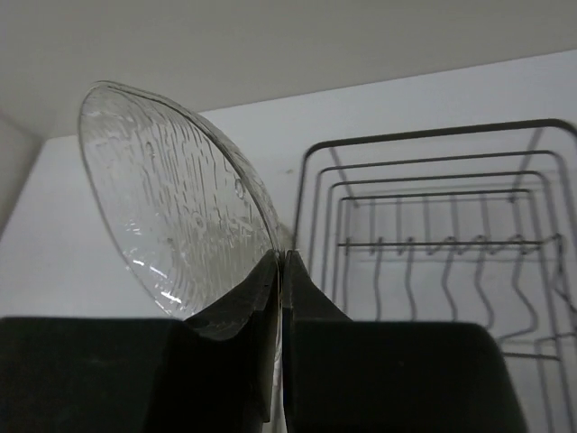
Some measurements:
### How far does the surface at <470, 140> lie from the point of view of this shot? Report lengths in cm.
About 44.6 centimetres from the camera.

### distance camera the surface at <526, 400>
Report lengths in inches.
Around 12.5 inches.

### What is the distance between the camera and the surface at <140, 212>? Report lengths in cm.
Somewhere near 17.4 centimetres.

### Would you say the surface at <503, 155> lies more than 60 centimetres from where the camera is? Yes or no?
No.

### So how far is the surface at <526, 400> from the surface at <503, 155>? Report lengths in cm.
About 26.4 centimetres, straight-line.

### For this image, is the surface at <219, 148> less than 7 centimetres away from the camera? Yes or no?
No.

